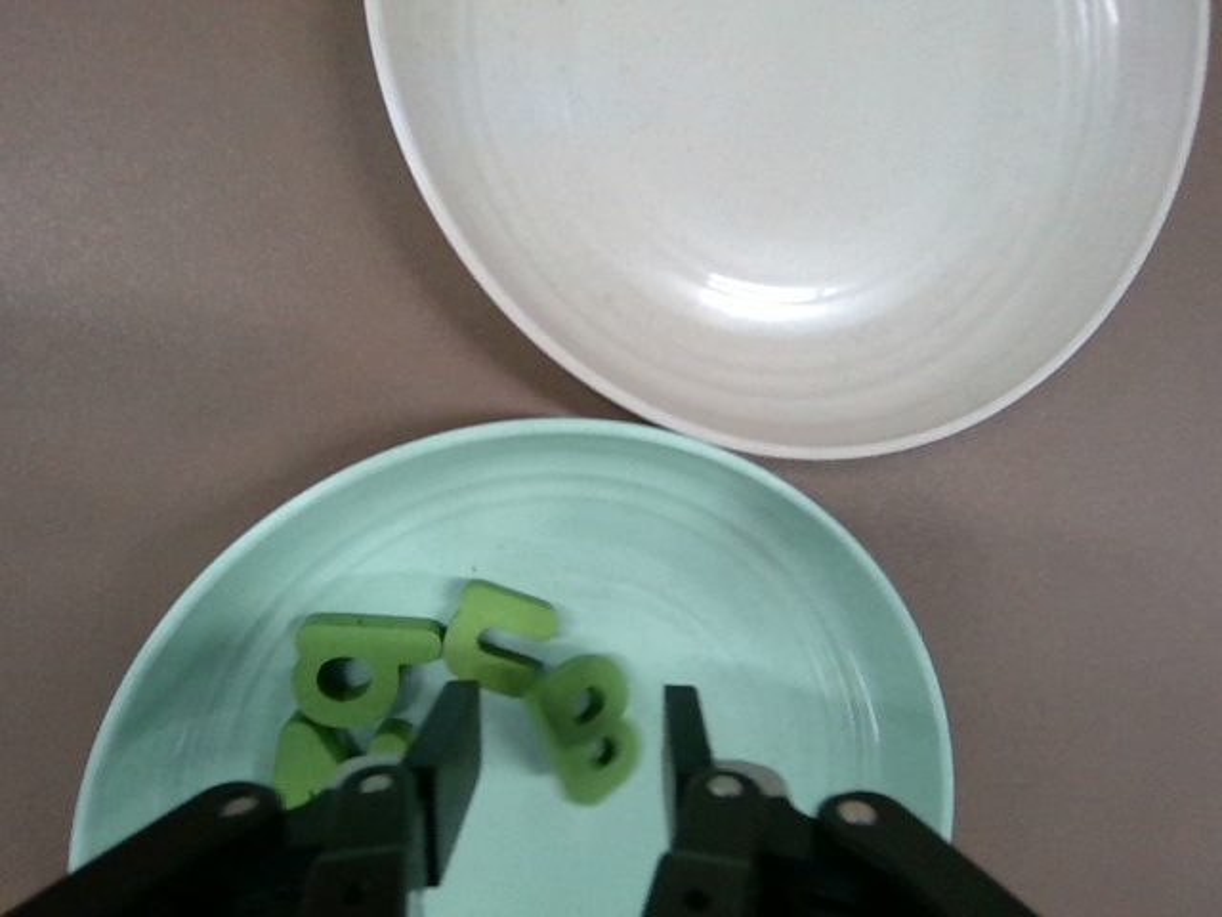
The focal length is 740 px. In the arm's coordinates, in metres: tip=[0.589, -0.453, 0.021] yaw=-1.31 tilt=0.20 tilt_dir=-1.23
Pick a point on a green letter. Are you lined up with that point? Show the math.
Green letter: pixel (583, 723)
Going straight down, the gripper lands at: (570, 746)
Gap right in the picture ≈ 0.001 m
Gap up in the picture ≈ 0.009 m
Picture right, in the arm's axes = (cos(yaw), sin(yaw)) = (cos(-1.31), sin(-1.31)) = (0.258, -0.966)
Picture up, in the arm's axes = (-sin(yaw), cos(yaw)) = (0.966, 0.258)
Move = gap right · picture right + gap up · picture up = 0.001 · (0.258, -0.966) + 0.009 · (0.966, 0.258) = (0.009, 0.001) m
Target = tip + move = (0.589, -0.453) + (0.009, 0.001) = (0.598, -0.452) m
Length of the move = √(0.009² + 0.001²) = 0.009 m
Lined up (within 0.02 m)? 0.009 < 0.02, so yes
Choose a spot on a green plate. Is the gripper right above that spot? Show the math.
Green plate: pixel (764, 572)
Going straight down, the gripper lands at: (570, 746)
Gap right in the picture ≈ 0.051 m
Gap up in the picture ≈ 0.034 m
Picture right, in the arm's axes = (cos(yaw), sin(yaw)) = (cos(-1.31), sin(-1.31)) = (0.258, -0.966)
Picture up, in the arm's axes = (-sin(yaw), cos(yaw)) = (0.966, 0.258)
Move = gap right · picture right + gap up · picture up = 0.051 · (0.258, -0.966) + 0.034 · (0.966, 0.258) = (0.046, -0.040) m
Target = tip + move = (0.589, -0.453) + (0.046, -0.040) = (0.635, -0.493) m
Length of the move = √(0.046² + (-0.040)²) = 0.061 m
Lined up (within 0.02 m)? 0.061 ≥ 0.02, so no
